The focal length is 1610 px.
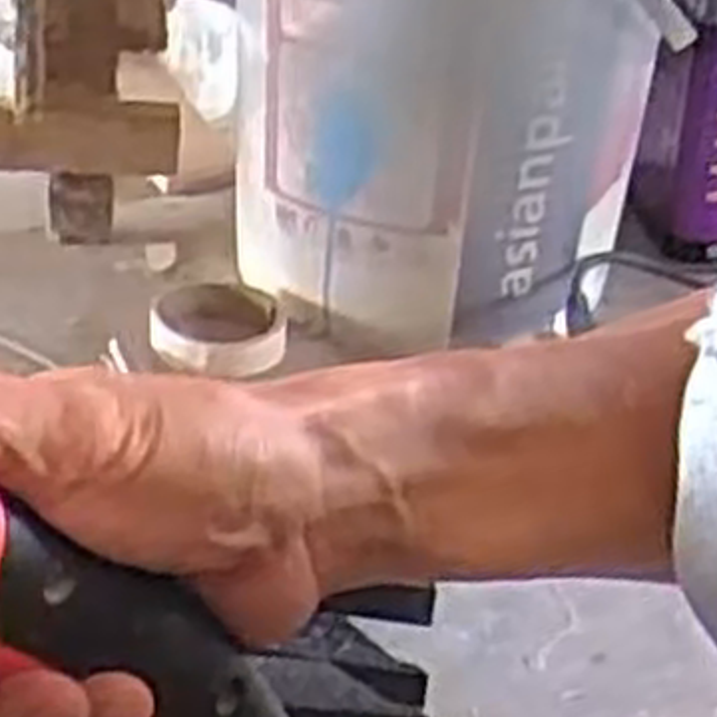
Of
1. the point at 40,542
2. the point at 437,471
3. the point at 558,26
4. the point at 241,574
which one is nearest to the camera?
the point at 40,542

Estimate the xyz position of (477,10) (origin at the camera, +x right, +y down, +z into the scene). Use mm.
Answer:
(67, -198, 934)

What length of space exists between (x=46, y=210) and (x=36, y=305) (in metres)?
0.122

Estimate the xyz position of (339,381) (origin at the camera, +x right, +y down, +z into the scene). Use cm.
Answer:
(-0.5, 0.6, 38.7)

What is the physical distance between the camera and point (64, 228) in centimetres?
117.3

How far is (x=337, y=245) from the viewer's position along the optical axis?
3.358ft

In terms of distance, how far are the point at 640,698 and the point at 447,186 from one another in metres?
0.351

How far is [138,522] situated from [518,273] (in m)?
0.729

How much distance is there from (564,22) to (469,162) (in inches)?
3.91

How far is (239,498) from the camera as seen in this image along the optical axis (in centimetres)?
34.5

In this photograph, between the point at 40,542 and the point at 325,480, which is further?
the point at 325,480

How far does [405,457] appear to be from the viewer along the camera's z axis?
1.283 ft

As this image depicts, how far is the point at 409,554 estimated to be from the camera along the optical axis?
39.5 centimetres

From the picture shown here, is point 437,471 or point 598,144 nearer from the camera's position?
point 437,471

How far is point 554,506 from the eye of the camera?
0.412 meters

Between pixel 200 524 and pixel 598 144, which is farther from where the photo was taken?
pixel 598 144

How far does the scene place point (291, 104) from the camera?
0.996 meters

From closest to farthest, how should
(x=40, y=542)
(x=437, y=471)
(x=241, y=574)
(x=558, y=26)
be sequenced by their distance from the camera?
(x=40, y=542)
(x=241, y=574)
(x=437, y=471)
(x=558, y=26)

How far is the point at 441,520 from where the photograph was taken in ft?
1.307

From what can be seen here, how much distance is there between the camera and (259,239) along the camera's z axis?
1077mm

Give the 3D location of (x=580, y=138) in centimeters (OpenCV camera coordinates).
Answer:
(13.5, -13.4, 100.2)

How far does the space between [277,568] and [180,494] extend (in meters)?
0.044

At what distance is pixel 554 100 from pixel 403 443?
0.617m
